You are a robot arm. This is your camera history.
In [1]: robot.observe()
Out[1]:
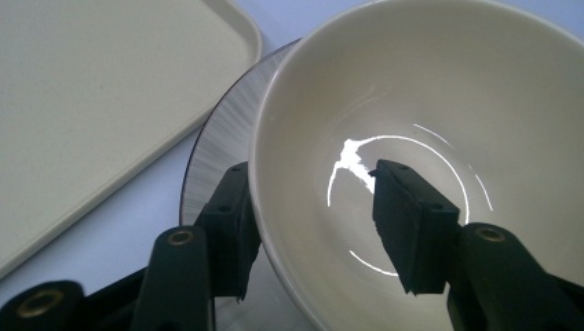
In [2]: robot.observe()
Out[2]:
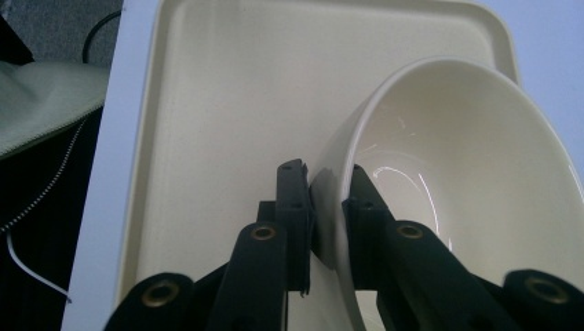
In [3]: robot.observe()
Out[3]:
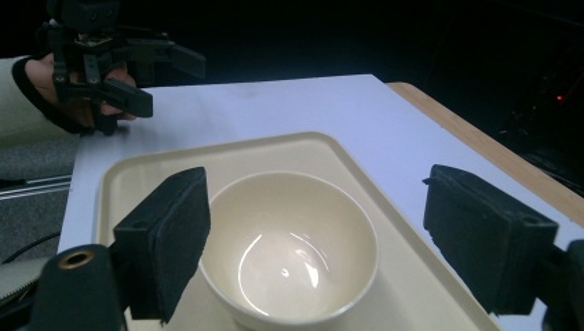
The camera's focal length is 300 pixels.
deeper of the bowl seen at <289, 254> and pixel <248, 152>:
pixel <248, 152>
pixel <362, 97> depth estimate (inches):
20.4
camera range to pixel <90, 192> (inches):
11.5
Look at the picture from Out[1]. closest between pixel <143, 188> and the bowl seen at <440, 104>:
bowl seen at <440, 104>
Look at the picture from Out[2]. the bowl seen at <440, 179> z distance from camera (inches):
5.9
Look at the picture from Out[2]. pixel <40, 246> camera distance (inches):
8.1
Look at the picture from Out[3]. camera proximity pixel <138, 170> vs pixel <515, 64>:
pixel <138, 170>
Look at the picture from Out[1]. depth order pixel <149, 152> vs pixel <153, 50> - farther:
pixel <153, 50>
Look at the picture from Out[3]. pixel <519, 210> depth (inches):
2.7
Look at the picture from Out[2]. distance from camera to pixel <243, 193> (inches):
7.6
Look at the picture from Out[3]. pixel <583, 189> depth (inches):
55.3
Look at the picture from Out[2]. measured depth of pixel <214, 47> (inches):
8.5
